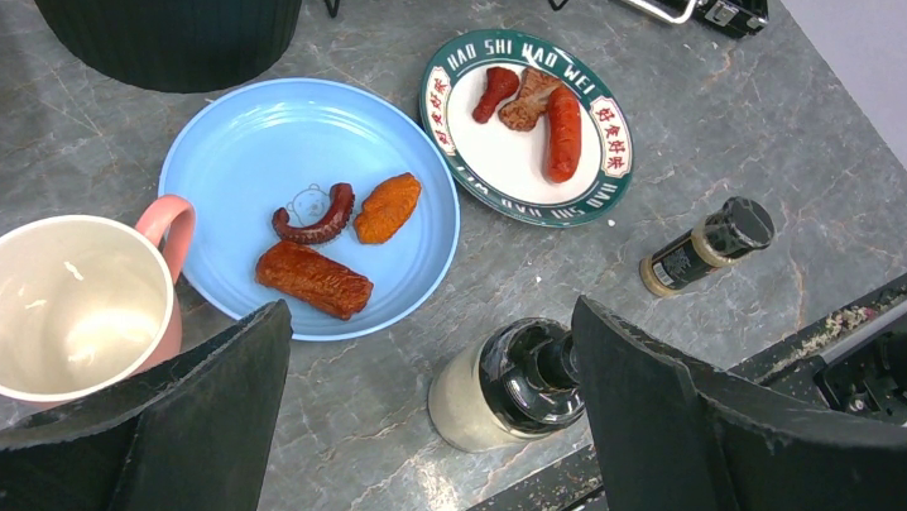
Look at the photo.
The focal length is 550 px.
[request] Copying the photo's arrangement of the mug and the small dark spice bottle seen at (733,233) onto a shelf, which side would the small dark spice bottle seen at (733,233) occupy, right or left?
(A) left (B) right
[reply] (B) right
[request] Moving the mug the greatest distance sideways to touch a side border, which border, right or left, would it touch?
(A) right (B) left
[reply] (A) right
